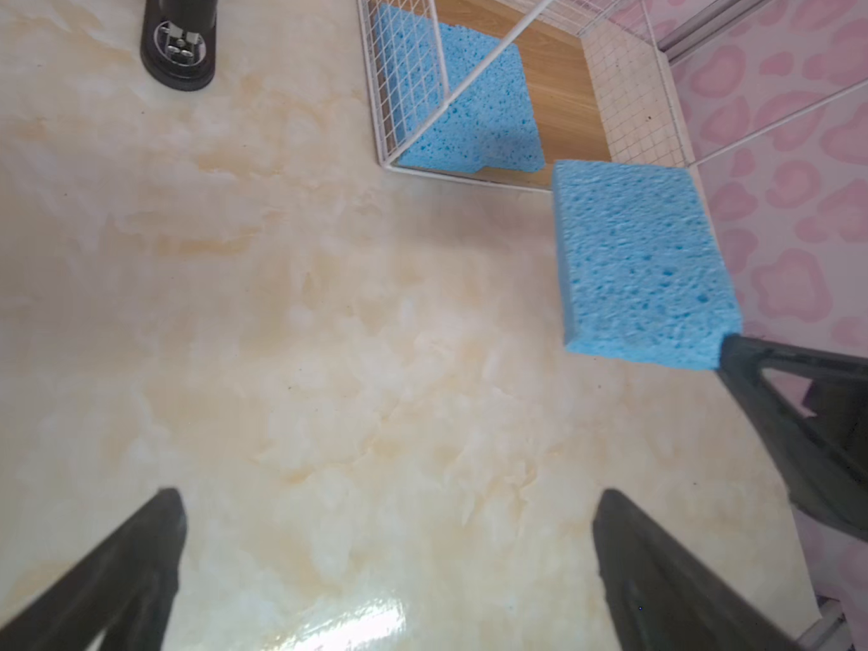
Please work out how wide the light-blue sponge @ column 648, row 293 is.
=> 7.8 cm
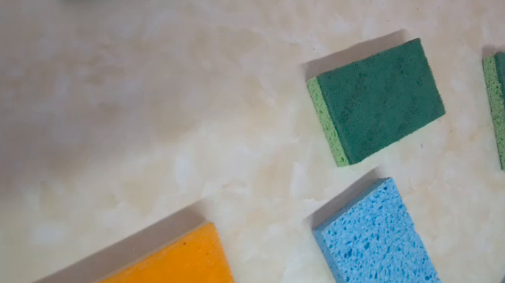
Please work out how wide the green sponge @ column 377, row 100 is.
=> 6.7 cm
